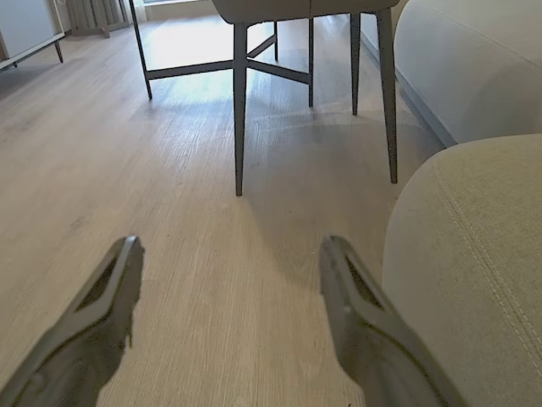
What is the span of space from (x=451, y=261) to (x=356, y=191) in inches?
28.34

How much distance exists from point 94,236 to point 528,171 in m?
0.907

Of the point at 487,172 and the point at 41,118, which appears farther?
the point at 41,118

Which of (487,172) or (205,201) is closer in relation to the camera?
(487,172)

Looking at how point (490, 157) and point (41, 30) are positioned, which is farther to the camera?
point (41, 30)

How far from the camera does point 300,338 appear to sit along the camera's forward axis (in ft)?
2.452

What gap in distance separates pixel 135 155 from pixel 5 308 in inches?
26.81

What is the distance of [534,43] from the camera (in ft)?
2.754

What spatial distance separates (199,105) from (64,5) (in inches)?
97.13

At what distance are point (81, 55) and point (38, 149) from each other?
5.363ft

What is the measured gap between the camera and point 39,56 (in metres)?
3.025

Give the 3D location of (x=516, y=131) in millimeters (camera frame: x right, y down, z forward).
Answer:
(430, -128, 815)

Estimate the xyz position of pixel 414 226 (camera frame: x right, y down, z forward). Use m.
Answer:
(0.153, 0.024, 0.496)

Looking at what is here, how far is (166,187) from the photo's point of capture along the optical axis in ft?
4.000

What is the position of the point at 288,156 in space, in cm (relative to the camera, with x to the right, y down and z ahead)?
(5.1, -13.9, 131.9)

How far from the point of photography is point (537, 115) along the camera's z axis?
2.474ft

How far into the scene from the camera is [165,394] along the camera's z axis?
2.204 feet

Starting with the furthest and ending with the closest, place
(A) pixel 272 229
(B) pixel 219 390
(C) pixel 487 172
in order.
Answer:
(A) pixel 272 229
(B) pixel 219 390
(C) pixel 487 172

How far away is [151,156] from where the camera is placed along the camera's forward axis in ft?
4.619

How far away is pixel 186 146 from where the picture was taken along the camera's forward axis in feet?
4.743

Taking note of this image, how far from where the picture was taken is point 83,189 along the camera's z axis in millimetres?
1252

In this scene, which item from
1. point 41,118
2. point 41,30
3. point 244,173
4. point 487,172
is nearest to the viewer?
point 487,172
